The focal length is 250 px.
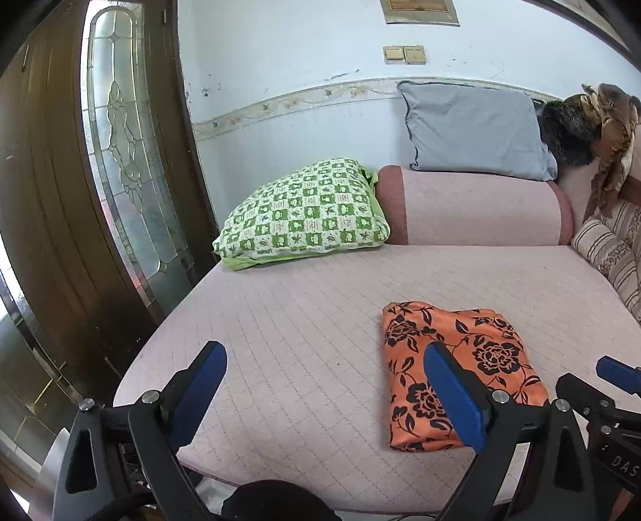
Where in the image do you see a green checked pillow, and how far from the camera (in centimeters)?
(308, 208), 72.1 centimeters

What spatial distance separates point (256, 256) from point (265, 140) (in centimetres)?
65.9

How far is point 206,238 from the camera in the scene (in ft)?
4.001

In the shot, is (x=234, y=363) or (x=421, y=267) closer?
(x=234, y=363)

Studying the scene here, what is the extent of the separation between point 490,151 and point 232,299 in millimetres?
990

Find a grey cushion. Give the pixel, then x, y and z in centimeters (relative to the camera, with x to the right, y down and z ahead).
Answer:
[477,129], at (56.8, -48.7, 70.7)

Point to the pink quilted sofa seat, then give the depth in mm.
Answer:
(308,303), 574 mm

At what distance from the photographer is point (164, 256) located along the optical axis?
968mm

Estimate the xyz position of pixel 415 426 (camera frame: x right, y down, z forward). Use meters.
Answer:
(0.109, 0.187, 0.229)

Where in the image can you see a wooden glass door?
(118, 154)

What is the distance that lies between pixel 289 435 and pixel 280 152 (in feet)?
3.608

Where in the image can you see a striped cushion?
(613, 253)

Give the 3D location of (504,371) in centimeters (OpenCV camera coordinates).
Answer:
(25.8, 15.2, 26.2)

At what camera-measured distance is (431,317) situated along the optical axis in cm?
40.0

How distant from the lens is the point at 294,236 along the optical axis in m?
0.708

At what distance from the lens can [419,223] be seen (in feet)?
2.528

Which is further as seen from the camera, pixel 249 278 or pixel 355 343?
pixel 249 278

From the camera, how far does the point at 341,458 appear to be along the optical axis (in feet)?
0.839

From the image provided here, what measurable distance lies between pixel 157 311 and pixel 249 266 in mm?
542

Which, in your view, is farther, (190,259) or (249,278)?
(190,259)

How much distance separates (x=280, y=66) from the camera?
0.888m

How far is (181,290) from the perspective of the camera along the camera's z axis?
41.67 inches

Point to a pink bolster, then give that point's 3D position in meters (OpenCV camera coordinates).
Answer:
(473,206), at (0.497, -0.183, 0.707)
